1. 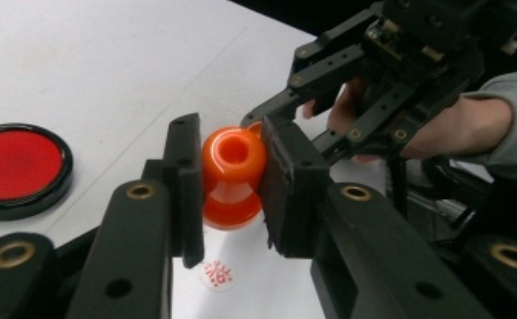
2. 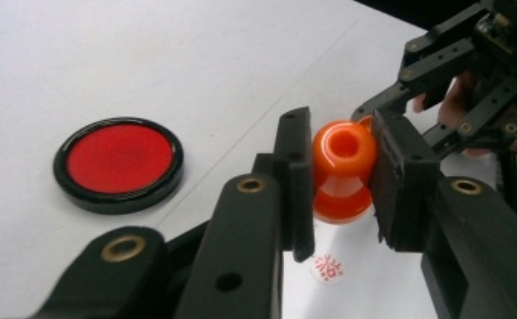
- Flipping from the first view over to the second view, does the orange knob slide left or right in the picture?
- Right.
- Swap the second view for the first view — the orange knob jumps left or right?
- Left.
